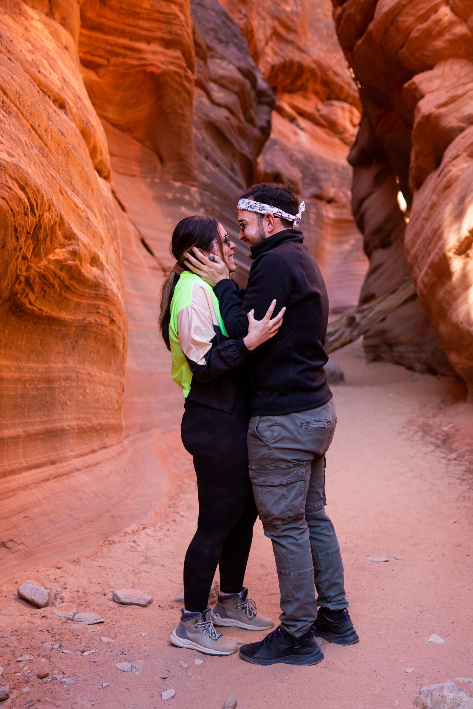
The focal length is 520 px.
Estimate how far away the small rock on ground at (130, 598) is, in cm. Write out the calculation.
Edge pixels: (112, 594), (153, 599)
True size: about 21.2 cm
Size in pixels = sqrt((153 - 112)^2 + (599 - 594)^2) = 41 px
Distance from the camera = focal length * true size / size in pixels = 520 * 21.2 / 41 = 268.9 cm
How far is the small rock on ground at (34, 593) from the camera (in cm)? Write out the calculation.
Edge pixels: (18, 587), (48, 602)
True size: about 16.1 cm
Size in pixels = sqrt((48 - 18)^2 + (602 - 587)^2) = 34 px
Distance from the camera = focal length * true size / size in pixels = 520 * 16.1 / 34 = 246.2 cm
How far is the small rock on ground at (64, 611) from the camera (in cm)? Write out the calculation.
Edge pixels: (52, 608), (76, 612)
True size: about 11.3 cm
Size in pixels = sqrt((76 - 52)^2 + (612 - 608)^2) = 24 px
Distance from the camera = focal length * true size / size in pixels = 520 * 11.3 / 24 = 244.8 cm
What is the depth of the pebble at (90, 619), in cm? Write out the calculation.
Edge pixels: (73, 617), (103, 620)
True size: about 14.4 cm
Size in pixels = sqrt((103 - 73)^2 + (620 - 617)^2) = 30 px
Distance from the camera = focal length * true size / size in pixels = 520 * 14.4 / 30 = 249.6 cm
